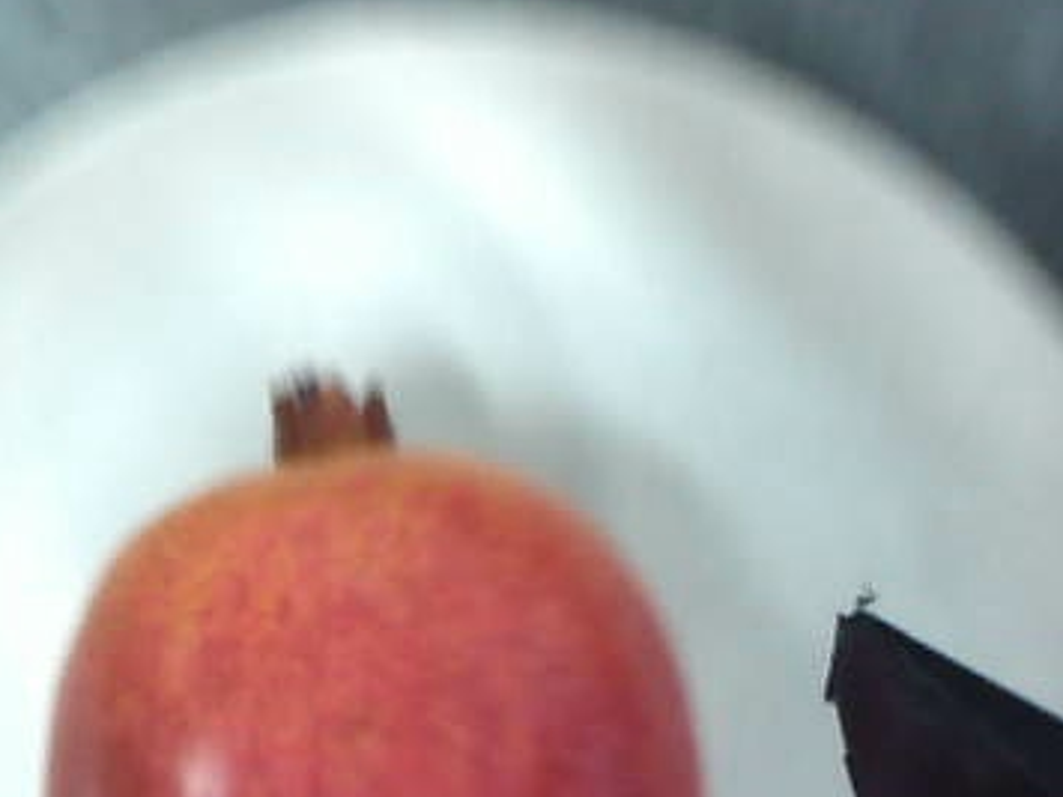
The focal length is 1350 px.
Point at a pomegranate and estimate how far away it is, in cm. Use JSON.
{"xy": [377, 762], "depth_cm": 12.8}
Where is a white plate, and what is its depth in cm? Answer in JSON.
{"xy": [628, 270], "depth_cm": 19.9}
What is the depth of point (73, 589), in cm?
20.8
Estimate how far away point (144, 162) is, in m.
0.198
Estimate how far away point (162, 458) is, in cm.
21.2
